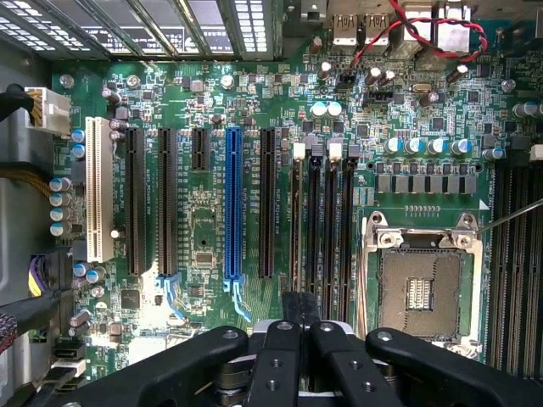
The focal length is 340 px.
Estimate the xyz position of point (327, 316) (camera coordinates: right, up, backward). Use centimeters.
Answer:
(3.4, -6.7, -20.4)

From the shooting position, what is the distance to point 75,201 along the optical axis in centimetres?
20.6

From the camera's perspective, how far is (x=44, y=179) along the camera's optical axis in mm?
200

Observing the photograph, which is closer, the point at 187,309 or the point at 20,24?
the point at 20,24

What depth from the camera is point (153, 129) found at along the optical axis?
0.669ft

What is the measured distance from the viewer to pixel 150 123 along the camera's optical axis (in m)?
0.204

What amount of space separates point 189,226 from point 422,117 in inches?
6.19

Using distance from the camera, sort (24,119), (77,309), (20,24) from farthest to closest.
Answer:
(77,309) → (24,119) → (20,24)

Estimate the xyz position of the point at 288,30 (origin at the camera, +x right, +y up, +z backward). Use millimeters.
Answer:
(11, 103, -194)

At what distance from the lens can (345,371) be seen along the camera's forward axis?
8.2 cm

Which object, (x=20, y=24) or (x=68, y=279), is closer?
(x=20, y=24)

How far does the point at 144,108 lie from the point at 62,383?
0.173m

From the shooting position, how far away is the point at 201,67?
202mm

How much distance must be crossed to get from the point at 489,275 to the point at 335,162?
12.0 cm

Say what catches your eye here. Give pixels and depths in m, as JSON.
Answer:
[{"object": "end clips", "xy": [299, 152], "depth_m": 0.181}, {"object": "bare processor socket", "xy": [420, 289], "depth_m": 0.205}]

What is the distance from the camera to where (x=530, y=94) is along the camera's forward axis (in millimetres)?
200

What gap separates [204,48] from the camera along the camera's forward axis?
19.0cm

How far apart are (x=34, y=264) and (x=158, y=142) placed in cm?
9.5
